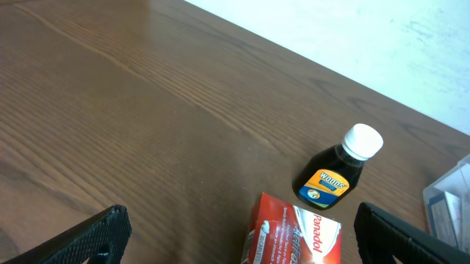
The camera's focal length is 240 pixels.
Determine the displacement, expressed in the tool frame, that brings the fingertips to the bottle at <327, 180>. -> Using the gripper's own axes, the move from the fingertips to the bottle at <327, 180> is 9.4 cm right, 8.1 cm down and 13.0 cm forward.
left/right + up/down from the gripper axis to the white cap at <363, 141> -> Move the gripper 11.4 cm right and 2.9 cm down.
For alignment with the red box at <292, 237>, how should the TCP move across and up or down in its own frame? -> The in-plane displacement from the gripper axis to the red box at <292, 237> amounts to 5.0 cm right and 10.6 cm down.
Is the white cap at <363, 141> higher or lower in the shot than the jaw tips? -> The white cap at <363, 141> is higher in the shot.
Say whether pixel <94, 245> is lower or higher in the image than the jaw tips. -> Pixel <94, 245> is lower in the image.
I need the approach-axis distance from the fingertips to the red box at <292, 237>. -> Close to 7.9 cm.
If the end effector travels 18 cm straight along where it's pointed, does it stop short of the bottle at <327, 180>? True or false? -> False
